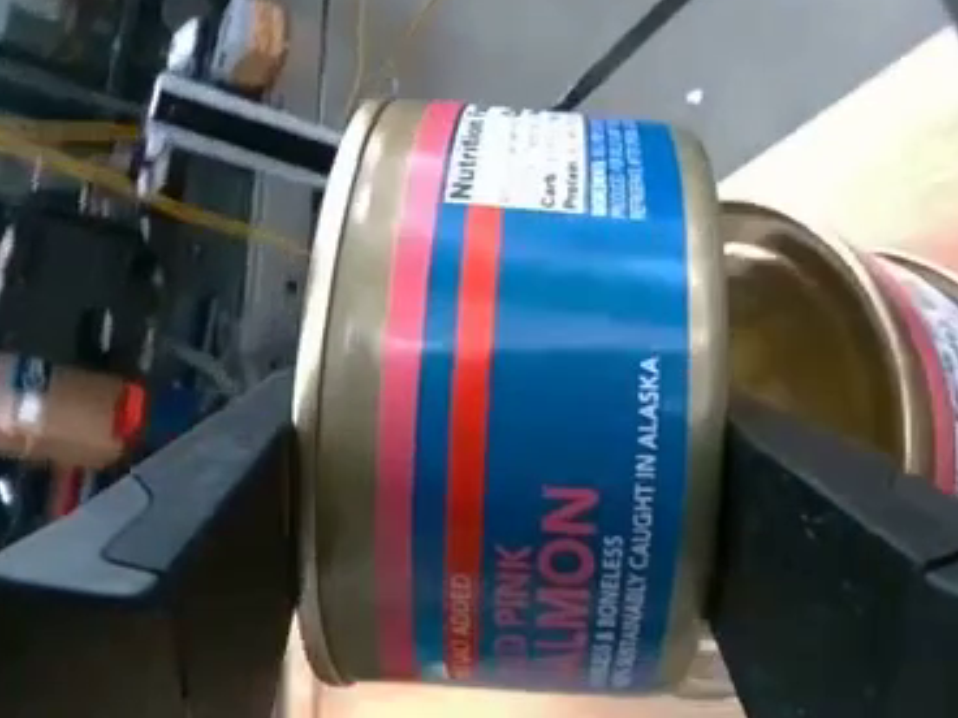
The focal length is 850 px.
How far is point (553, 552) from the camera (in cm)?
8.5
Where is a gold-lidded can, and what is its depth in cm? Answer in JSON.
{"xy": [514, 349], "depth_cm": 8.5}
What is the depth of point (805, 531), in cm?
7.1
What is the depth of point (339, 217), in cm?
9.3
